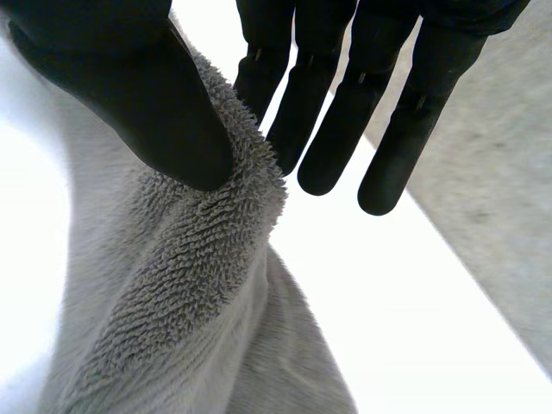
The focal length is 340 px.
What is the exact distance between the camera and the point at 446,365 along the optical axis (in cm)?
37.2

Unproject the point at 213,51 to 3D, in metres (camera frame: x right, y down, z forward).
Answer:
(-0.088, -0.226, 0.499)

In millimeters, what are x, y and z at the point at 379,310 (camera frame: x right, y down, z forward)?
(112, 113, 358)

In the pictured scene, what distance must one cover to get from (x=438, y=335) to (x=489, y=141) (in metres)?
0.353

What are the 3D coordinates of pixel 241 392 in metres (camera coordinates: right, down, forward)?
(-0.020, 0.123, 0.219)

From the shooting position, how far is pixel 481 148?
574 mm

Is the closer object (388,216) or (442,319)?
(442,319)

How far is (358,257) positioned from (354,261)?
1.4 centimetres

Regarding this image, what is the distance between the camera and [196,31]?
1.658 feet

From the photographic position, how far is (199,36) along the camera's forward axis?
500mm

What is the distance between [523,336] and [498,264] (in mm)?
120

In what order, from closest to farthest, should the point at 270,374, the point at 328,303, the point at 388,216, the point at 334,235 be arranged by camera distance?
the point at 270,374 → the point at 328,303 → the point at 334,235 → the point at 388,216

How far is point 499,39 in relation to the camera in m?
0.548

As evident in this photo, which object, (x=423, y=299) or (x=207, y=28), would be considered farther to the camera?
(x=207, y=28)

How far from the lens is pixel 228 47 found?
54.2 centimetres

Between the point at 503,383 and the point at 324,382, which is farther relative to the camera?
the point at 503,383

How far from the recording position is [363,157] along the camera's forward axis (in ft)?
2.048

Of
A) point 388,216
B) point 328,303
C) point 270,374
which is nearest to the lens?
point 270,374

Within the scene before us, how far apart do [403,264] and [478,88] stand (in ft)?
1.140

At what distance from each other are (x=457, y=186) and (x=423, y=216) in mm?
78

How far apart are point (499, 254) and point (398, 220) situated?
192 mm

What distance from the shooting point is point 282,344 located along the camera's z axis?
25.2 centimetres

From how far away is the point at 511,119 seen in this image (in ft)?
1.784
